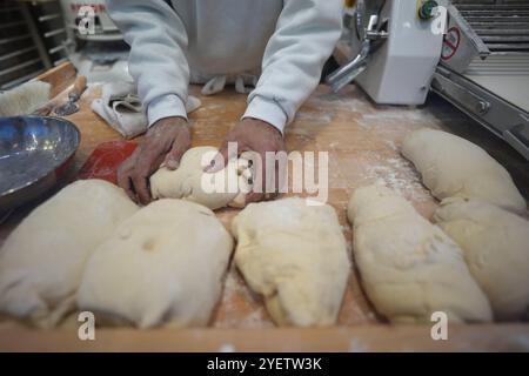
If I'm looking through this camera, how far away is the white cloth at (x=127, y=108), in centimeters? Somewhere near 89.4 centimeters.
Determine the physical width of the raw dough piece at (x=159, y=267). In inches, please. The raw dough piece at (x=159, y=267): about 8.5 inches.
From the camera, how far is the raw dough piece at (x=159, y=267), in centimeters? Approximately 48.7 centimeters.
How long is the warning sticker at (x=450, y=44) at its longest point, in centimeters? Best guess, 7.7 centimeters.
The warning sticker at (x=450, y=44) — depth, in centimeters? Close to 85.6 centimeters.
